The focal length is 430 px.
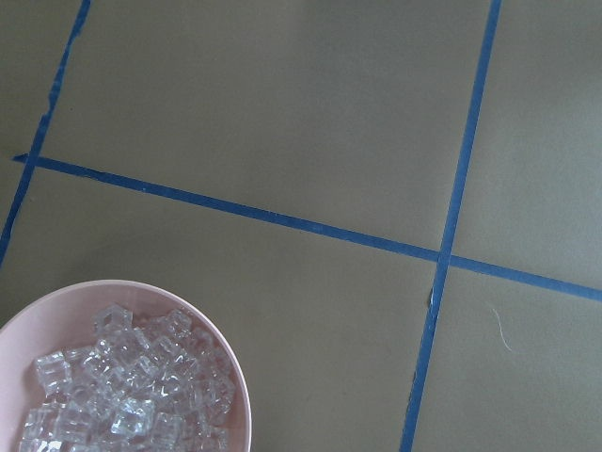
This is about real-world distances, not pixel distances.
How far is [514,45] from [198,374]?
0.426 m

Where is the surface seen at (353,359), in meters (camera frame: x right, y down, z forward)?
(0.046, 0.121, 0.391)

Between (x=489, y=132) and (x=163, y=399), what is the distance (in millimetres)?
377

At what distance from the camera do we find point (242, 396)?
0.310 m

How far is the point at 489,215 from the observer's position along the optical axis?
1.338 feet

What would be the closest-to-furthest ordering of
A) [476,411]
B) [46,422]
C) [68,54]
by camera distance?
1. [46,422]
2. [476,411]
3. [68,54]

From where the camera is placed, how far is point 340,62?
428mm

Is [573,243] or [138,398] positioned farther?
[573,243]

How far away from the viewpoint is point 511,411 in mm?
385

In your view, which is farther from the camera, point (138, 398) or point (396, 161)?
point (396, 161)

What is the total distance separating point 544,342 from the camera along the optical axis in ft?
1.287

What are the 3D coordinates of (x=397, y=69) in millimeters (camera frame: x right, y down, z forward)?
(94, -152, 427)

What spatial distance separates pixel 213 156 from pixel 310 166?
0.306 ft

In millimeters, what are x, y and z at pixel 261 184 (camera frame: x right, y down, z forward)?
(-39, -38, 413)

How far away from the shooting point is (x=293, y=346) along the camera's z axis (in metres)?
0.393

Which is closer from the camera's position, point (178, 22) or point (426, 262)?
point (426, 262)

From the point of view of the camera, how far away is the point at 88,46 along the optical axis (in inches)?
16.99

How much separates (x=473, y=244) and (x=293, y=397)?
215mm

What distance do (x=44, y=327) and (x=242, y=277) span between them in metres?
0.160

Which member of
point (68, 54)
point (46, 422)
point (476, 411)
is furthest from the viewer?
point (68, 54)

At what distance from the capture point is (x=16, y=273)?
402mm

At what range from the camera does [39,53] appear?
0.431 m

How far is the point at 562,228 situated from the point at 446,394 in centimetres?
18.8
